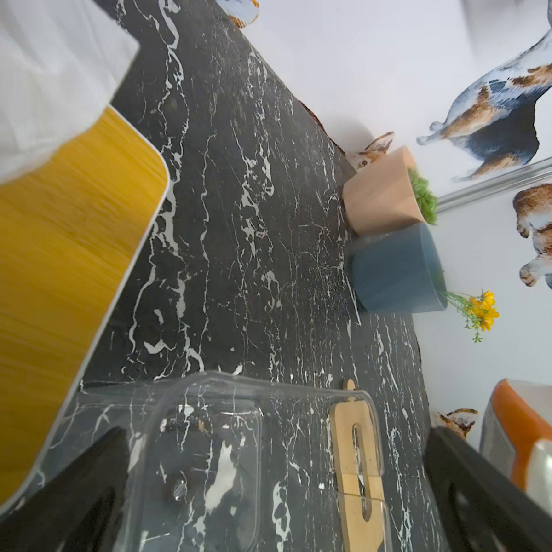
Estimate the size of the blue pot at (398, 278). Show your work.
Real size: about 16.1 cm
Edges: (355, 291), (440, 263)
Size in pixels = sqrt((440 - 355)^2 + (291 - 263)^2) = 89 px
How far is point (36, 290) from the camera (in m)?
0.09
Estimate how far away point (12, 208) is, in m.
0.09
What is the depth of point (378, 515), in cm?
40.2
